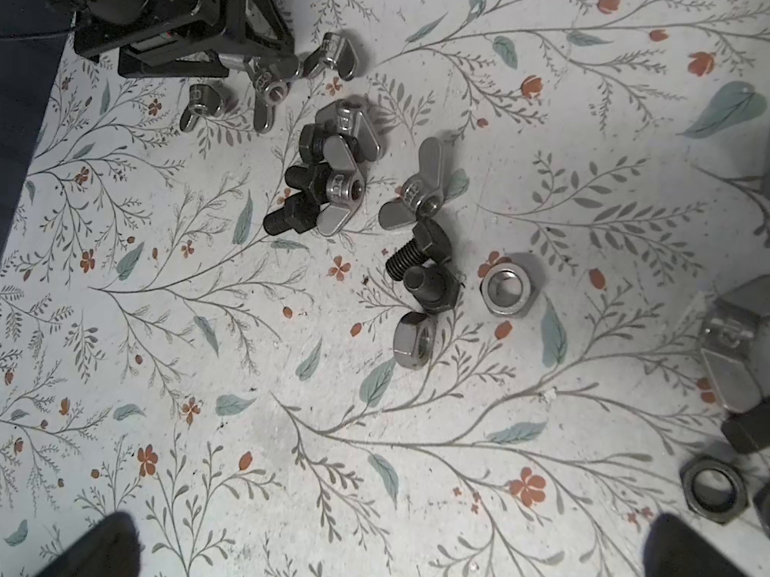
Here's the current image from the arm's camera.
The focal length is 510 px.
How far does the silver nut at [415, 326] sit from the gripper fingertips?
152 millimetres.
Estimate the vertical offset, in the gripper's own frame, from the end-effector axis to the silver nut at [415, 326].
Down by 54 millimetres.
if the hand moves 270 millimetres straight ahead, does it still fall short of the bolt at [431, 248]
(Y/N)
N.
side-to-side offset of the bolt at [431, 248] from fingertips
Right by 22 millimetres.
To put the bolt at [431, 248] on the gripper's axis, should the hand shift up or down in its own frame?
Down.
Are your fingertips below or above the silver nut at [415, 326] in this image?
Below.
